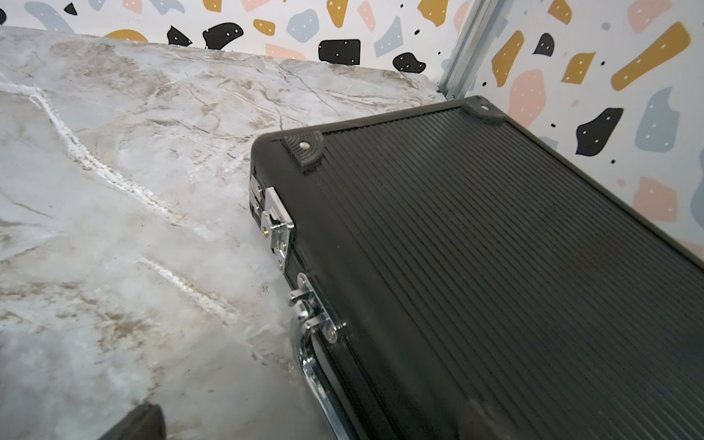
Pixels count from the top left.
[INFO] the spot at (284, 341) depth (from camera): 165 mm
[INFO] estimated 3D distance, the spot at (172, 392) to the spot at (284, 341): 58 mm
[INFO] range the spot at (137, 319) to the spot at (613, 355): 216 mm
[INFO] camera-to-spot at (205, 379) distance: 143 mm
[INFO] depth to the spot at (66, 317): 142 mm
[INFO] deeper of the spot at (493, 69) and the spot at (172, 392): the spot at (493, 69)
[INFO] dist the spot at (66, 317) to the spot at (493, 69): 481 mm
